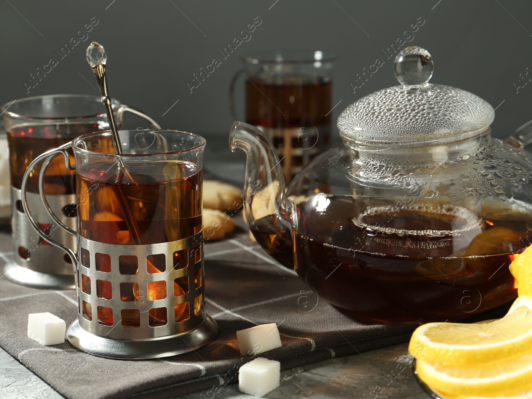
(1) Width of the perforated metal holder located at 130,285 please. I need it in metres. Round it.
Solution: 0.08 metres
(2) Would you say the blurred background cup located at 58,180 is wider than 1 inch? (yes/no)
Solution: yes
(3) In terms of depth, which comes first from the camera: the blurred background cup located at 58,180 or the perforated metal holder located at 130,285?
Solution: the perforated metal holder
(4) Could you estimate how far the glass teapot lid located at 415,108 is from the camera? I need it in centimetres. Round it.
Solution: 51 centimetres
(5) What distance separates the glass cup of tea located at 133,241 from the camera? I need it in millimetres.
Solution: 496 millimetres
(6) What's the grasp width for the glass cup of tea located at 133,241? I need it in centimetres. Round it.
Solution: 8 centimetres
